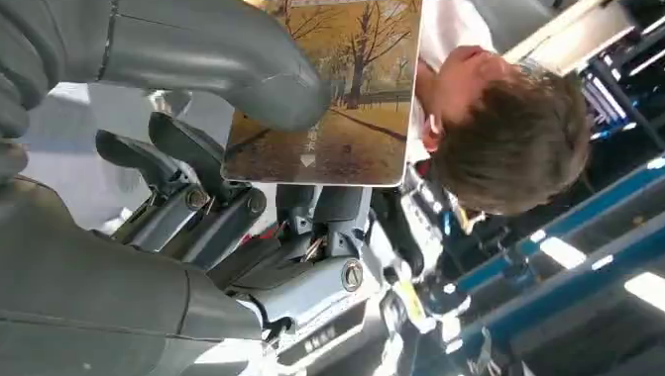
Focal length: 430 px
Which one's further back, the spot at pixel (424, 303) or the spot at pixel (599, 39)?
The spot at pixel (599, 39).
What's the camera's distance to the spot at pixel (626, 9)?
2.53 meters.
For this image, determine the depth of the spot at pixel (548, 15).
2.31 meters.
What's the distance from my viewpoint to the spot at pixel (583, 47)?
2.65 meters.
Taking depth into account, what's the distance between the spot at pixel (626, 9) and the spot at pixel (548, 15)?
0.62 meters.
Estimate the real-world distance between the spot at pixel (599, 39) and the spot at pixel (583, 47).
0.09 meters.
